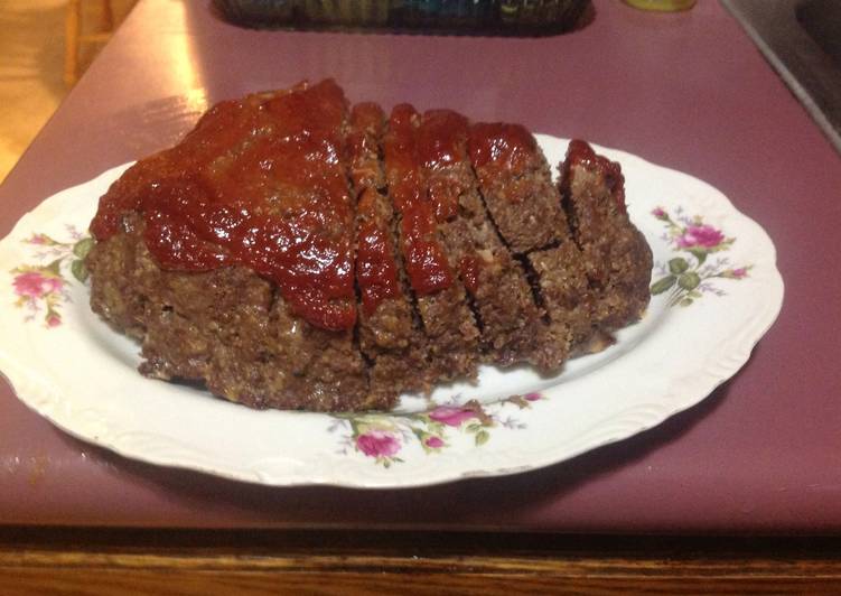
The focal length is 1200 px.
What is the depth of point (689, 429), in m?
0.511
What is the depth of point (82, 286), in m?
0.564
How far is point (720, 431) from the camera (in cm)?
51.0
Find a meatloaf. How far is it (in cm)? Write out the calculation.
Position in the image: (361, 250)
Edge pixels: (87, 259), (647, 250)
Size in the image = √((647 - 87)² + (259 - 250)²) = 560 px
Real size ≈ 24.5 cm
Distance from the camera = focal length × real size / size in the image = 1200 × 24.5 / 560 = 52.5 cm
